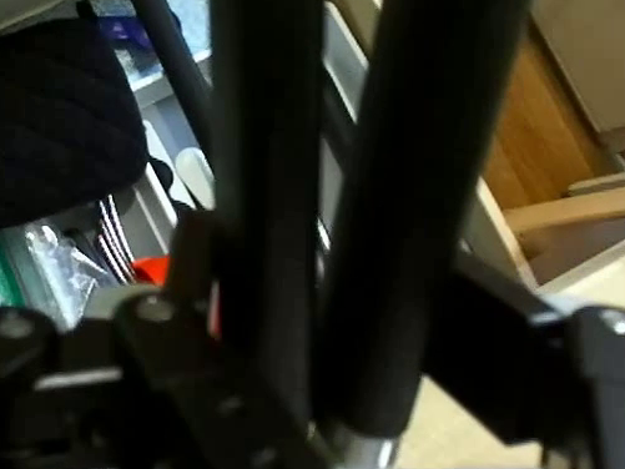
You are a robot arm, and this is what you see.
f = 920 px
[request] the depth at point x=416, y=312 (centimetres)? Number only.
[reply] 14.0
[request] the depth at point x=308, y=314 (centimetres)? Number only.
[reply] 14.4
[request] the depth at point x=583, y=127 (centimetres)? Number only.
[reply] 156.3
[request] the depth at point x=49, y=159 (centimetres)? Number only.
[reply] 71.9
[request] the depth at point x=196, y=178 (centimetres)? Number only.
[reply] 80.9
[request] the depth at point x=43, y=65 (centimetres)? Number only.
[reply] 74.0
